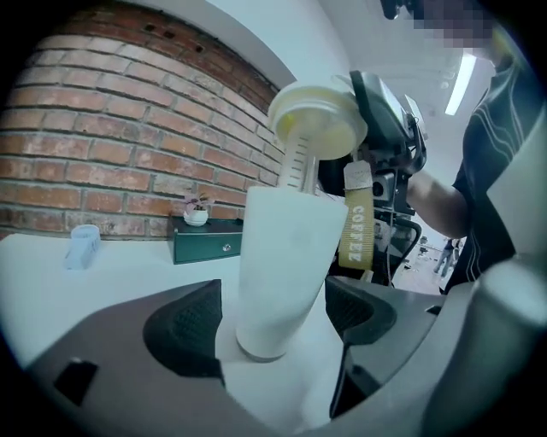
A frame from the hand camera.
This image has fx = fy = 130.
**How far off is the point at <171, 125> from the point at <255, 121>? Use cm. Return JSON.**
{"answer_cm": 30.3}

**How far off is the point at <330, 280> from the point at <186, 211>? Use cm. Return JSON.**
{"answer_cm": 31.1}

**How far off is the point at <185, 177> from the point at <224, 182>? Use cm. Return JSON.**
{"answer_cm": 12.4}

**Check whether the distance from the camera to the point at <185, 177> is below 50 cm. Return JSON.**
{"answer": true}

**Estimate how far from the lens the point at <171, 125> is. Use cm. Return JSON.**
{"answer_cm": 24.1}

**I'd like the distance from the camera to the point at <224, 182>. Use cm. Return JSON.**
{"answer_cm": 40.6}

